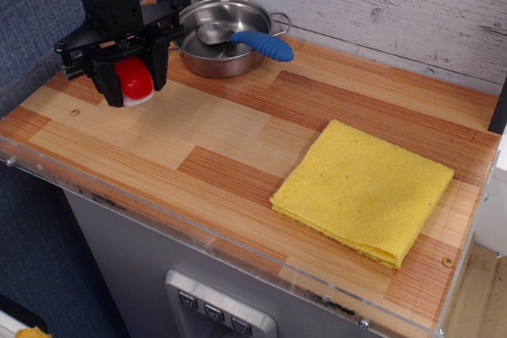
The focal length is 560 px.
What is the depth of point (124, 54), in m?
0.435
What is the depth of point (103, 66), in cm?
41.7
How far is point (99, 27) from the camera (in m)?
0.419
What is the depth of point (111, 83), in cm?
43.1
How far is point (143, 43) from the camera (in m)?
0.440
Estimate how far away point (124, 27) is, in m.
0.412
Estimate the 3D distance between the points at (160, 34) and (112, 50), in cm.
3.9
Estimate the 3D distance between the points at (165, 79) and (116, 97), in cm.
4.4
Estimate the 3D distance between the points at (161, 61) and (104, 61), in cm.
5.1
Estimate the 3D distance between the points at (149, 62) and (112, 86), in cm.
4.1
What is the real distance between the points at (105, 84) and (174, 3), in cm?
8.4
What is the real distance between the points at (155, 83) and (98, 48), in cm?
6.5
